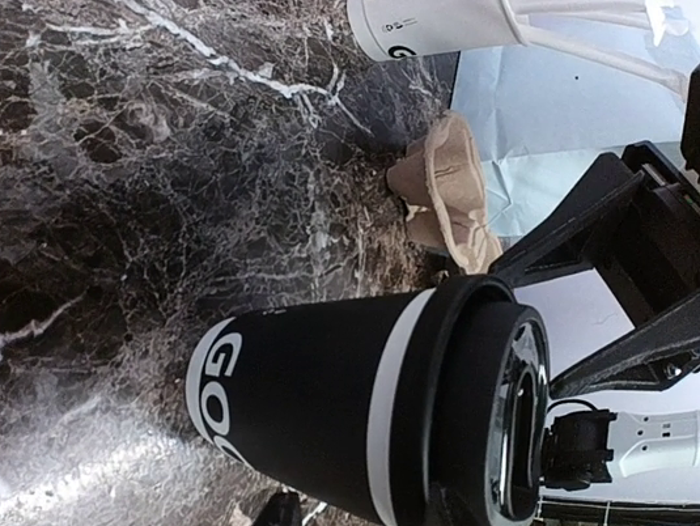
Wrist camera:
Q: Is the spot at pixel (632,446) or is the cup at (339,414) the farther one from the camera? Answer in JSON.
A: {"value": "spot at pixel (632,446)"}
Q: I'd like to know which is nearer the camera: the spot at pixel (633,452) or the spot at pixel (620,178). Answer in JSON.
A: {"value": "spot at pixel (620,178)"}
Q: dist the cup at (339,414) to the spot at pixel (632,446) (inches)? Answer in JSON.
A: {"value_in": 16.5}
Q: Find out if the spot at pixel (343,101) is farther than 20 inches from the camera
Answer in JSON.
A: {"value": false}
